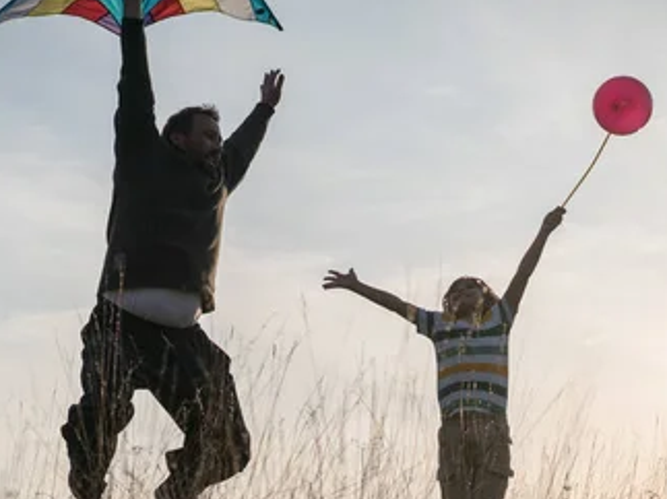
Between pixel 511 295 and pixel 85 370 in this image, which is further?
pixel 511 295

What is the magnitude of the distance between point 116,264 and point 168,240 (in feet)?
0.72

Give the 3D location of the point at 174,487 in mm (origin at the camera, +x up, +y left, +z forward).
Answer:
(-907, 604, 4630)

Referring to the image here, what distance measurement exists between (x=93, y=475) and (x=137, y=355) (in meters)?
0.49

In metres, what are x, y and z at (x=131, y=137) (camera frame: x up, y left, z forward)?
(0.43, 0.78, 4.71)

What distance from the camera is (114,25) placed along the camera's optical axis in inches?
225

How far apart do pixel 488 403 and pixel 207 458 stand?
170 cm

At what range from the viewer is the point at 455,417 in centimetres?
586

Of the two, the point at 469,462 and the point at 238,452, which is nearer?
the point at 238,452

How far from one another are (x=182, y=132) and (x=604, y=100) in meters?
2.46

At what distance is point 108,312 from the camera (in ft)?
15.3

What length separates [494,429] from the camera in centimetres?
576

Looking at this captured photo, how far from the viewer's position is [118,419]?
4511 millimetres

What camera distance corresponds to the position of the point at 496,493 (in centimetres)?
567

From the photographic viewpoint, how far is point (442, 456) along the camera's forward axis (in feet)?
19.4

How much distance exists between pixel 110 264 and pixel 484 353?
6.68ft

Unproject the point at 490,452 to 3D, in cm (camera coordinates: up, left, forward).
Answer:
(-93, -72, 567)

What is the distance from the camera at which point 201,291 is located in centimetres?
479

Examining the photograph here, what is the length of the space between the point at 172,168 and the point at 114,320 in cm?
64

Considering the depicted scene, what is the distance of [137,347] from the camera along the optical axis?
462 cm

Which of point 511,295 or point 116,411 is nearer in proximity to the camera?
point 116,411
